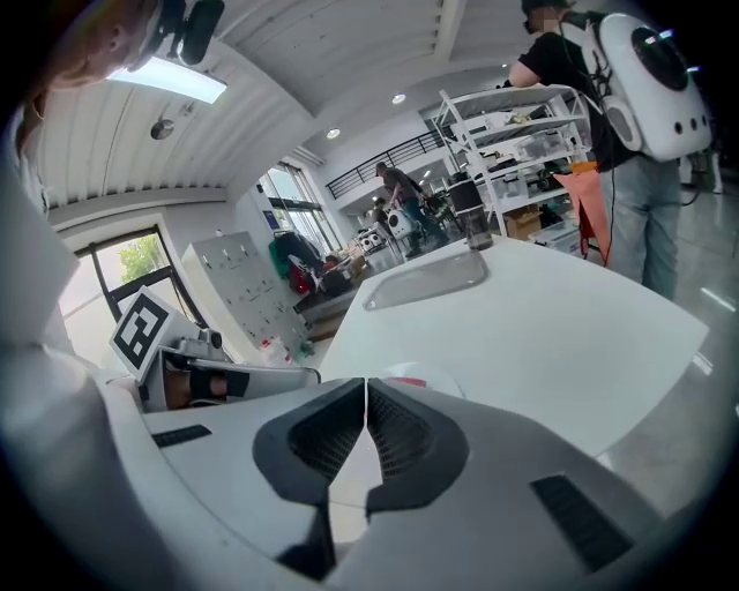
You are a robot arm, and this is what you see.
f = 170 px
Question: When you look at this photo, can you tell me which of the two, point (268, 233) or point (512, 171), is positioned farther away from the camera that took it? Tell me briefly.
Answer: point (268, 233)

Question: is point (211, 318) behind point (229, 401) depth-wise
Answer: yes

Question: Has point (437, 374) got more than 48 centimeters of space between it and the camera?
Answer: no

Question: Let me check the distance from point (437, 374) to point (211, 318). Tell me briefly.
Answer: My estimate is 248.3 centimeters.

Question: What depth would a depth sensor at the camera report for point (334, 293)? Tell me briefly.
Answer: Estimated at 290.8 centimeters.

